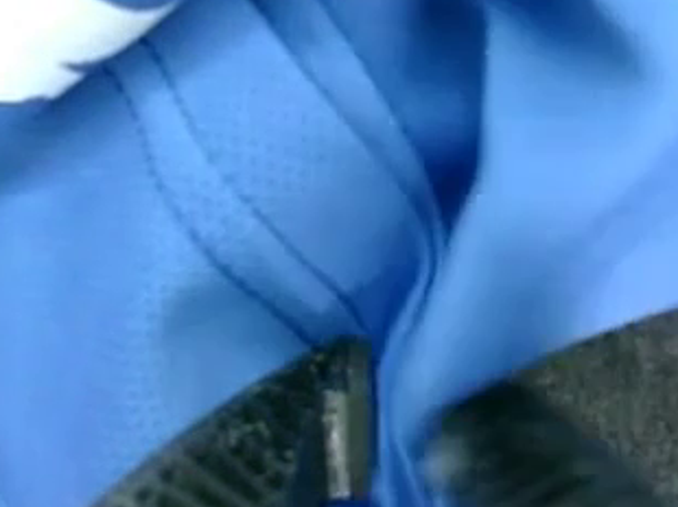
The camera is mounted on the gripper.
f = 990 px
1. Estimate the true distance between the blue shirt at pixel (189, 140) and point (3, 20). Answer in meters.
0.028 m
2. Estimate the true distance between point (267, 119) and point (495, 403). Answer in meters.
0.046 m
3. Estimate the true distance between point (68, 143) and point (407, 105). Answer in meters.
0.045 m
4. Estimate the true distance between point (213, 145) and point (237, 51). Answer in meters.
0.012 m
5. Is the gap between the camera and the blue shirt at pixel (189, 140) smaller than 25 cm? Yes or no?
yes
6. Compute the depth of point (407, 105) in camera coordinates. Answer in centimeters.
12.4 cm
